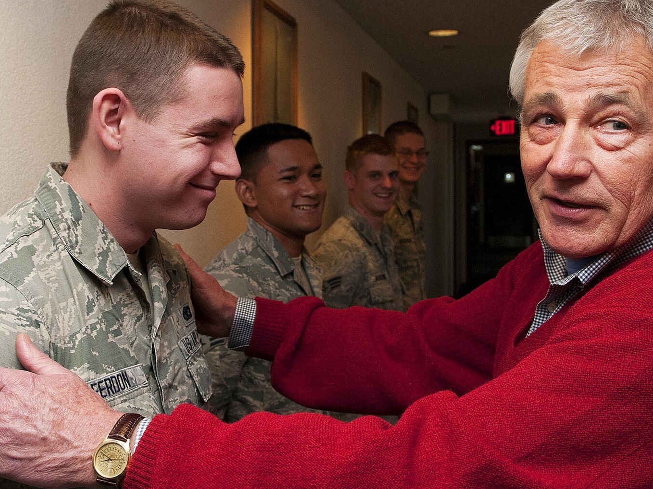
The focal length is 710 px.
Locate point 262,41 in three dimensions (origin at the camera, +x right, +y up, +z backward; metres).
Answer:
(-0.32, 1.01, -3.54)

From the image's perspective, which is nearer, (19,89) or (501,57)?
(19,89)

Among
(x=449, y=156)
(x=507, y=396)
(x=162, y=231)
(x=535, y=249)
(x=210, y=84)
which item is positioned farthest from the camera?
(x=449, y=156)

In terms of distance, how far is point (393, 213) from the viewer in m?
5.75

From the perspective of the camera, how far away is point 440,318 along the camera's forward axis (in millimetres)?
1917

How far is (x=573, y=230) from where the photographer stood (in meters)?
1.31

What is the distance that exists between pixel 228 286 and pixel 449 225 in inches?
384

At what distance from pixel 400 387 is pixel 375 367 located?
86 mm

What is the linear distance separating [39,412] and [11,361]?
0.14 metres

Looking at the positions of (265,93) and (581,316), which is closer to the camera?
(581,316)

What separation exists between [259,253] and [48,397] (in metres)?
1.78

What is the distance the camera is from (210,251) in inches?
123

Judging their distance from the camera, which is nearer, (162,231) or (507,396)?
(507,396)

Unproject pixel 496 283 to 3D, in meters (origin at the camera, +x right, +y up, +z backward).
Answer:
(0.45, -0.10, -1.88)

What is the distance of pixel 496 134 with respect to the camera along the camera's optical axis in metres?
7.41

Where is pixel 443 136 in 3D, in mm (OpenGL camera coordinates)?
(1880, 1745, -11393)

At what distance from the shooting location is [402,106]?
25.8 ft

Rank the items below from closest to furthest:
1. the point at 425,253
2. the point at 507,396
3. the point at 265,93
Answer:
the point at 507,396 → the point at 265,93 → the point at 425,253

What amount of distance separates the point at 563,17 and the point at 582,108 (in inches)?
7.4

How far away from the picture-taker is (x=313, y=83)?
450 centimetres

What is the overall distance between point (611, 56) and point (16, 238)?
1.09 metres

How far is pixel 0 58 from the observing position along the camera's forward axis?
5.82ft

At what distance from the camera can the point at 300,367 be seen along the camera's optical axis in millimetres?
1955
